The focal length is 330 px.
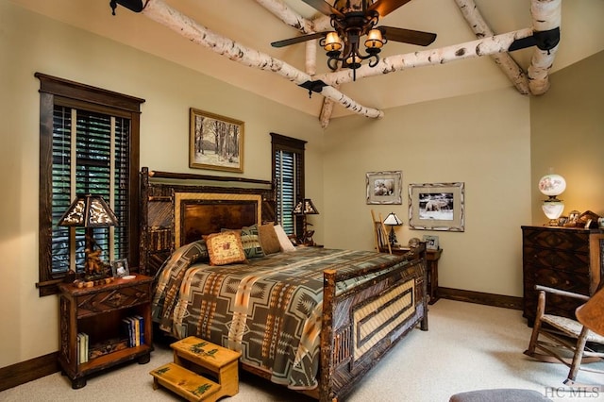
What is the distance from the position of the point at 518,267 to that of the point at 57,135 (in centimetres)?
588

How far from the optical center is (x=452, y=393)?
8.50 ft

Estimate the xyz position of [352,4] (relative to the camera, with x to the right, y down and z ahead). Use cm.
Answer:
(43, -168, 279)

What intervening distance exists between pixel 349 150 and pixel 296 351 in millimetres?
4637

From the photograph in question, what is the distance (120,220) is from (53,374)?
1.48 meters

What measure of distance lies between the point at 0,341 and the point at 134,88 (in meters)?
2.62

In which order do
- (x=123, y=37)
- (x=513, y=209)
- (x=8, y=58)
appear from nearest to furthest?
(x=8, y=58) → (x=123, y=37) → (x=513, y=209)

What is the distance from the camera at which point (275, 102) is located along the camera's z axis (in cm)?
552

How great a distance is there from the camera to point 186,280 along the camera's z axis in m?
3.20

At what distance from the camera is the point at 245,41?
4.31 metres

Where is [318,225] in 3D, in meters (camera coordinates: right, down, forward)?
(0.33, 0.47, 6.46)

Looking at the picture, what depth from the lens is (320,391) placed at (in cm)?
218

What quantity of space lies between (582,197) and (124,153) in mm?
5357

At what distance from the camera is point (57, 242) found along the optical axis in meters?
3.00

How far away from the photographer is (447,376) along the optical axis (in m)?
2.84

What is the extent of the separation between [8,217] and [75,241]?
0.53m

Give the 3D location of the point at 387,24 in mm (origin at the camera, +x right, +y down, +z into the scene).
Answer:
(1219, -2526, 4676)

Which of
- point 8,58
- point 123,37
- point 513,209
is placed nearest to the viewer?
point 8,58

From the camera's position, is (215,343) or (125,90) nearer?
(215,343)

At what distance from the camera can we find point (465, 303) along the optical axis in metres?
5.05

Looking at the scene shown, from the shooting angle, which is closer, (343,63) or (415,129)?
(343,63)

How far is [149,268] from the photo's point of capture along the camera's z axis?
357cm

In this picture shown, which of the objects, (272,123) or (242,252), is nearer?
(242,252)
